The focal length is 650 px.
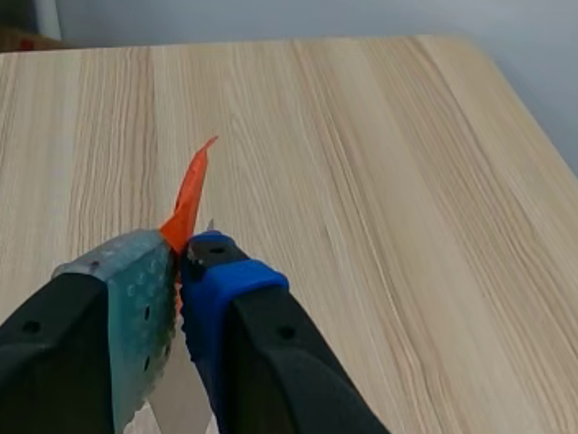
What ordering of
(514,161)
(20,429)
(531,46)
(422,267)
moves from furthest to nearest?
(531,46), (514,161), (422,267), (20,429)

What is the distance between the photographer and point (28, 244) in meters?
0.521

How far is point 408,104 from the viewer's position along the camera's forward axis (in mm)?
700

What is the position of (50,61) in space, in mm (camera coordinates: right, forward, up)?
(-272, 716, 176)

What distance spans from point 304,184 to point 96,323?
19.95 inches

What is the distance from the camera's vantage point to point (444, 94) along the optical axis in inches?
28.25

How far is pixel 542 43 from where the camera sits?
776mm

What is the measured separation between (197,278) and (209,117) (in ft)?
1.848

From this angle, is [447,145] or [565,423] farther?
[447,145]

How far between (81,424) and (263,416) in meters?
0.028

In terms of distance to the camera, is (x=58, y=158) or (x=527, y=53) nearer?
(x=58, y=158)

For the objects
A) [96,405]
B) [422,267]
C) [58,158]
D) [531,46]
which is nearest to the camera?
[96,405]

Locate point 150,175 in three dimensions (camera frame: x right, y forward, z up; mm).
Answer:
(-129, 592, 39)

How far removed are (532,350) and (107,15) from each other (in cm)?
82.6

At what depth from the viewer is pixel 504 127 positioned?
0.683 m

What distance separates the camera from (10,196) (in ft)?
1.837

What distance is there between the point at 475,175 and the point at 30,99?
0.459 metres

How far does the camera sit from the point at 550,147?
2.187 ft

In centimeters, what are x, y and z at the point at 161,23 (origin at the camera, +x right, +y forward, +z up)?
(-19.6, 98.4, 29.6)

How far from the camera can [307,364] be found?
0.082 metres

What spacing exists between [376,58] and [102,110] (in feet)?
1.051

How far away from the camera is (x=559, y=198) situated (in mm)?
612

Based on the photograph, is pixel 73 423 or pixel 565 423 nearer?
pixel 73 423
